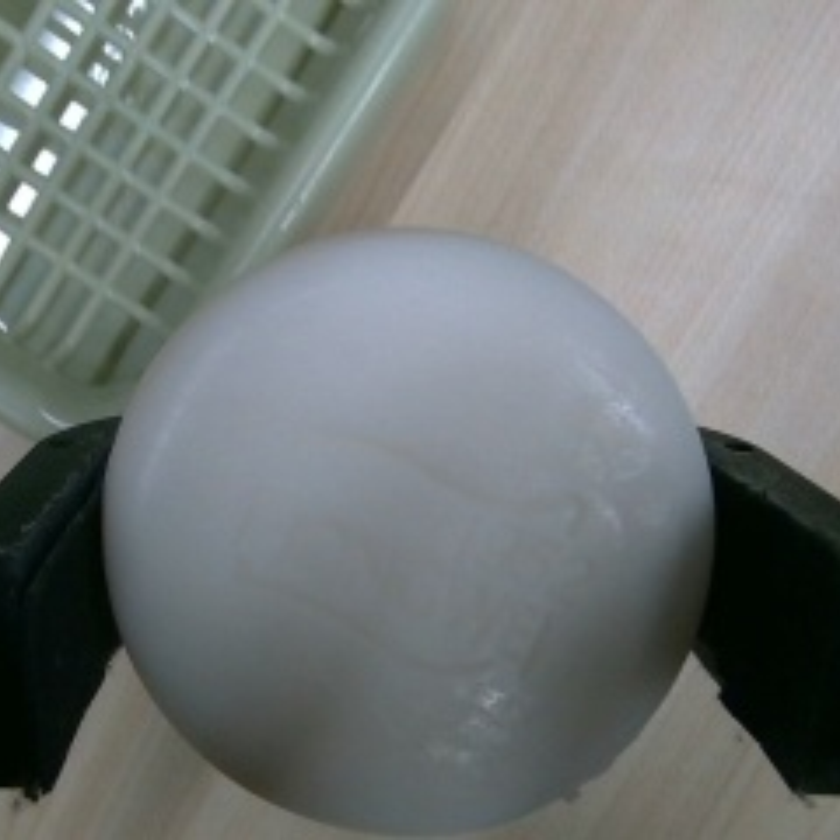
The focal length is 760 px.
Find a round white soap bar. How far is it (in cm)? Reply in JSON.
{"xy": [411, 502], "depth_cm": 7.2}
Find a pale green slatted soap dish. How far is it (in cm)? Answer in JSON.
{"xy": [19, 166], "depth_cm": 14.6}
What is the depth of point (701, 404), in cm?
16.0
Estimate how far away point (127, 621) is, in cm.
7.9
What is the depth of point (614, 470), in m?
0.07
